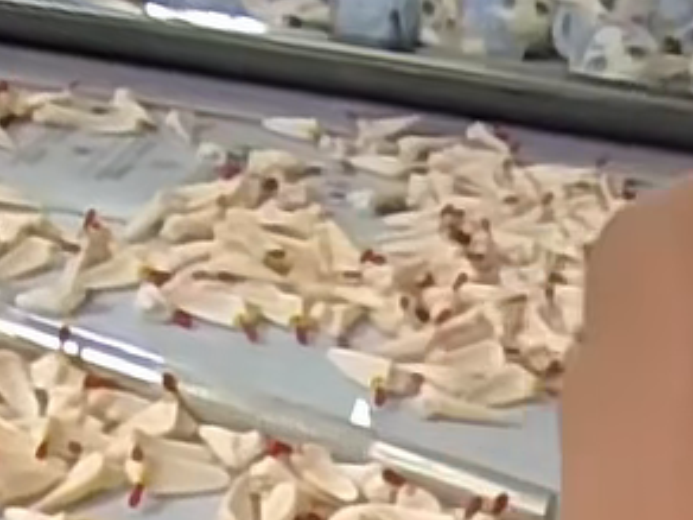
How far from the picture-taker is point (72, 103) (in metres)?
0.372

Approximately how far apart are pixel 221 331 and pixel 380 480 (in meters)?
0.062

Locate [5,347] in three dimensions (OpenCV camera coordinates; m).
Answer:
(-0.060, 0.015, 0.251)

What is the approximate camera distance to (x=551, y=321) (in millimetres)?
288

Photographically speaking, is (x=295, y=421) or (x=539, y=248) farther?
(x=539, y=248)

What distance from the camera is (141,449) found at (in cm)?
22.6

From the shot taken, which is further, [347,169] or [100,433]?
[347,169]

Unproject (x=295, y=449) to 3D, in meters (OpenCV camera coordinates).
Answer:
(-0.008, 0.030, 0.231)

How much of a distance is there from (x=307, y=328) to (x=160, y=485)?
2.40 inches

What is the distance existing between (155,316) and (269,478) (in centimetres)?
6.0

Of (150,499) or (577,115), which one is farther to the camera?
(577,115)

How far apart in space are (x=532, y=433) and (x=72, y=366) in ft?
0.264

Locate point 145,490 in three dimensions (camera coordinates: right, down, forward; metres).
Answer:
(-0.031, 0.036, 0.224)

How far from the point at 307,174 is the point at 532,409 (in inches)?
4.38

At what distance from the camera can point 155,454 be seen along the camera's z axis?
0.229 metres

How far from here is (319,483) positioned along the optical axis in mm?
227

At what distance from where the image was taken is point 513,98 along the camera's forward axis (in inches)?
14.98

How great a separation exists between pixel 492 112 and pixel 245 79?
0.069m

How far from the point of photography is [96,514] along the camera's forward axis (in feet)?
0.721

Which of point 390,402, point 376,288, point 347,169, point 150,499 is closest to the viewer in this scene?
point 150,499

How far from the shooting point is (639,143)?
384 millimetres

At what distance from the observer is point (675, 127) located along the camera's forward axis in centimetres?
37.2

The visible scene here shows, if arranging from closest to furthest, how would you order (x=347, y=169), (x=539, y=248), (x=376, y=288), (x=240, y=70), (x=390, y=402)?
(x=390, y=402), (x=376, y=288), (x=539, y=248), (x=347, y=169), (x=240, y=70)
